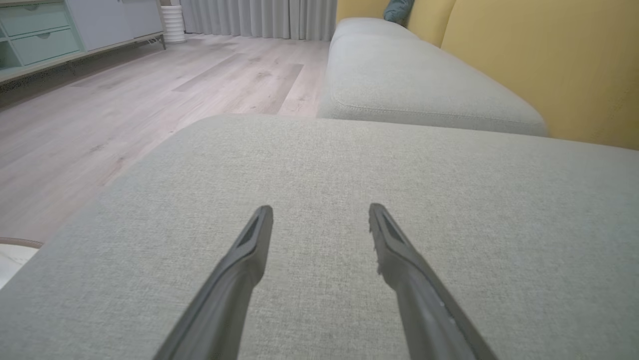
Measure the straight-line distance from point (493, 244) to point (213, 311). Report lengths in centimetres. Digits only.
22
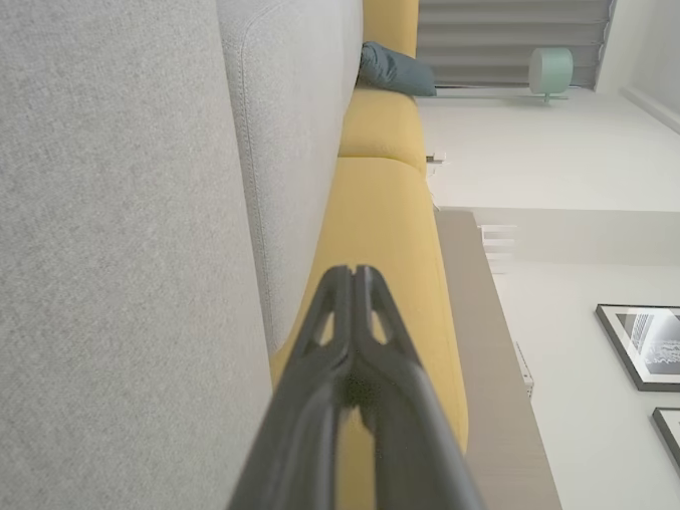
Measure the straight-line distance from point (500, 168) to point (430, 61). Report lengths in centimetres. Digits only.
154
